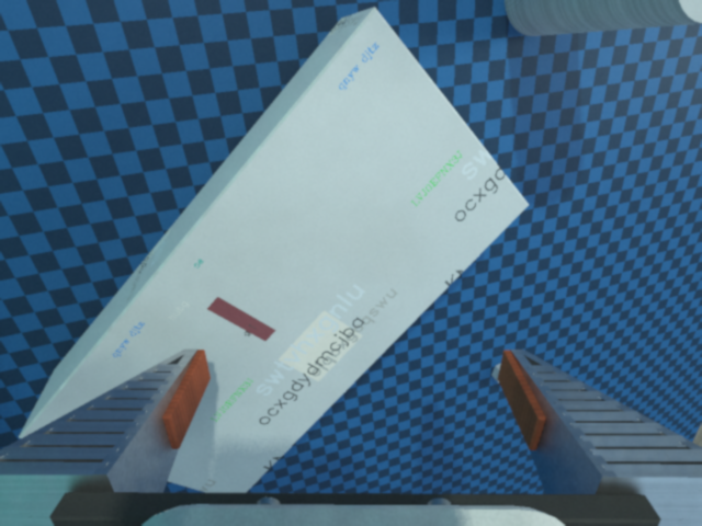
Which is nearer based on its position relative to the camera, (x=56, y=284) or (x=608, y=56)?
(x=56, y=284)

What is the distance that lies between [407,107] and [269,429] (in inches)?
5.50

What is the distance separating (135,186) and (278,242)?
0.06m

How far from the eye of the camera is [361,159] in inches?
5.24

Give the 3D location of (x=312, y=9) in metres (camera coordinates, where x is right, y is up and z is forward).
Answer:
(-0.014, 0.090, 0.144)

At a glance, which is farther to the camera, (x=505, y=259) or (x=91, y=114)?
(x=505, y=259)

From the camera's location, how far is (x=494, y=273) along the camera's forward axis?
0.22 meters

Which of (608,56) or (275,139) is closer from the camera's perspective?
(275,139)

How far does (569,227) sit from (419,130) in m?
0.13

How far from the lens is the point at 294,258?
14.2cm

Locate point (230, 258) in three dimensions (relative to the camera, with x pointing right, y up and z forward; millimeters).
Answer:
(-40, 2, 135)

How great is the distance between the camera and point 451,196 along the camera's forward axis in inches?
5.86

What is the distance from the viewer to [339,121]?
0.413 feet

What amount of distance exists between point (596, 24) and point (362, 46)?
0.264 ft

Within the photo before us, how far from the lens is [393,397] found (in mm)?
243

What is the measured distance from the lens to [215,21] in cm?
13.7

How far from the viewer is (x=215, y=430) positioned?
0.544 feet

